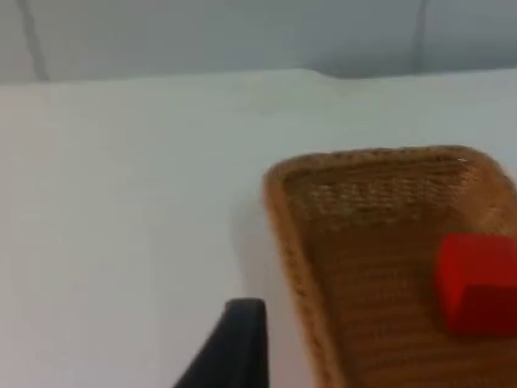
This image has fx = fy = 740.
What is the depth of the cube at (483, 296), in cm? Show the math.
Actual size ~ 6.7 cm
Opposite edges: (482, 334), (487, 236)
Size in the image = sqrt((487 - 482)**2 + (334 - 236)**2) = 98 px
Distance from the camera = focal length * actual size / size in the image = 740 * 6.7 / 98 = 50.6 cm
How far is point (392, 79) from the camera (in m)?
0.810
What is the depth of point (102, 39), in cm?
76.6
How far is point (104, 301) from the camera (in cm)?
54.9
